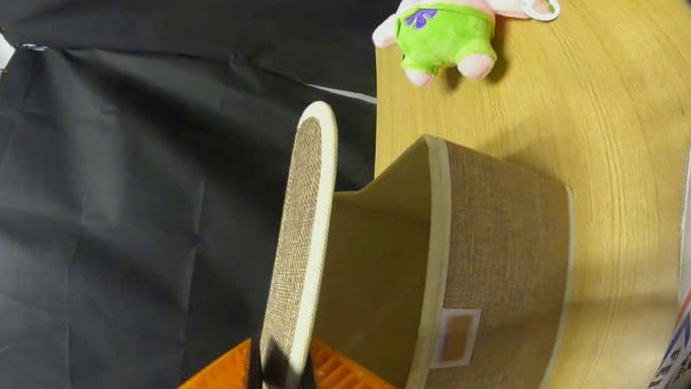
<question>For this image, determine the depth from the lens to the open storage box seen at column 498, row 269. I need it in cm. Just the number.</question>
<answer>19.5</answer>
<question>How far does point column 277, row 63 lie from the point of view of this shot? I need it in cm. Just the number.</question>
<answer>108.5</answer>
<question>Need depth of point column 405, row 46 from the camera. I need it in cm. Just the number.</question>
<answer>42.4</answer>
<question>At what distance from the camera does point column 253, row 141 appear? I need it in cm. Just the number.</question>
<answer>101.0</answer>
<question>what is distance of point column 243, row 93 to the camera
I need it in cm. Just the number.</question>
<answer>103.2</answer>
